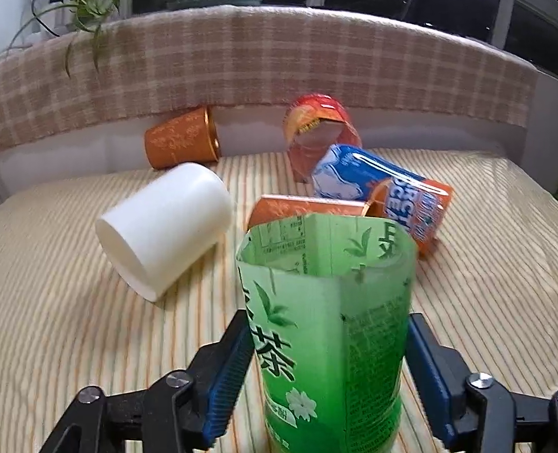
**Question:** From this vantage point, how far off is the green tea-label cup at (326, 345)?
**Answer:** about 8.5 cm

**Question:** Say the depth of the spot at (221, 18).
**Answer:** about 30.8 cm

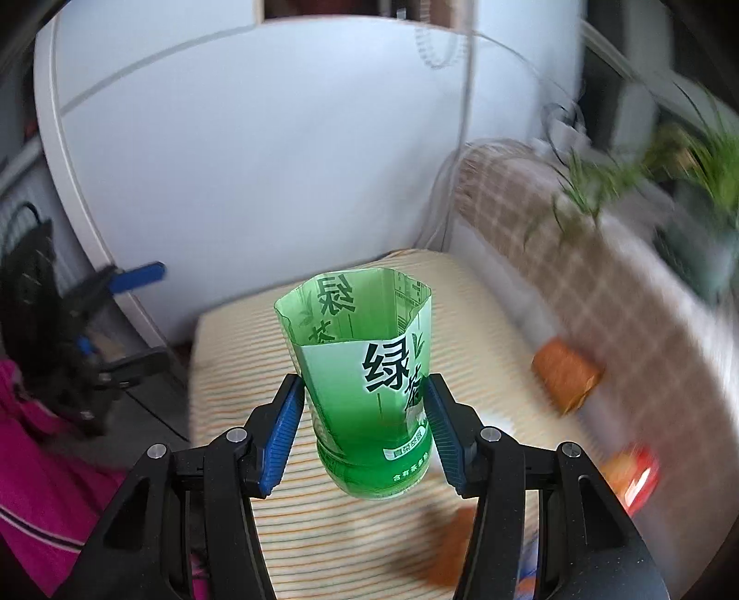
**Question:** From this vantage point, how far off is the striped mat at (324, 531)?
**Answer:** about 20.4 cm

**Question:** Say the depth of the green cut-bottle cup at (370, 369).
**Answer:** about 8.9 cm

